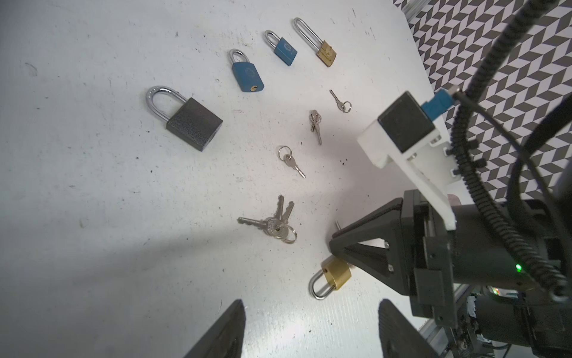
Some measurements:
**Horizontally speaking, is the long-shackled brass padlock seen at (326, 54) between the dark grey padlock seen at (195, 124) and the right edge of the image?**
Yes

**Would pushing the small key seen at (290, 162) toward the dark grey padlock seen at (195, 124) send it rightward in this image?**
No

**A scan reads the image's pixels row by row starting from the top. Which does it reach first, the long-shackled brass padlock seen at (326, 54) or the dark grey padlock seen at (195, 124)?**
The long-shackled brass padlock

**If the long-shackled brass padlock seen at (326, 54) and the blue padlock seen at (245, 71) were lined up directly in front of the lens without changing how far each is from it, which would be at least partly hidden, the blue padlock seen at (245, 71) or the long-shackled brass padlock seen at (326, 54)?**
The long-shackled brass padlock

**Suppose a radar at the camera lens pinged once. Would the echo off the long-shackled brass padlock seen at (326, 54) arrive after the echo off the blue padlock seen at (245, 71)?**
Yes

